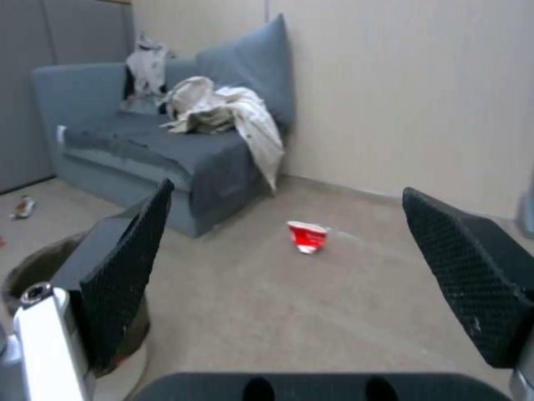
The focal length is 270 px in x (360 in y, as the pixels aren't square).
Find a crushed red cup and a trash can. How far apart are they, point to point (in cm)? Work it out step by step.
Crushed red cup: pixel (307, 236), depth ≈ 107.6 cm
Trash can: pixel (33, 267), depth ≈ 60.6 cm
Gap in the image plane ≈ 68.2 cm
Depth gap = 107.6 − 60.6 = 47.0 cm
Distance = √(gap in the image plane² + depth gap²) = √(68.2² + 47.0²) = 82.8 cm
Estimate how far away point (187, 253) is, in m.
1.107
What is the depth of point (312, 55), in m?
1.486
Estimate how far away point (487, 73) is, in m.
1.129
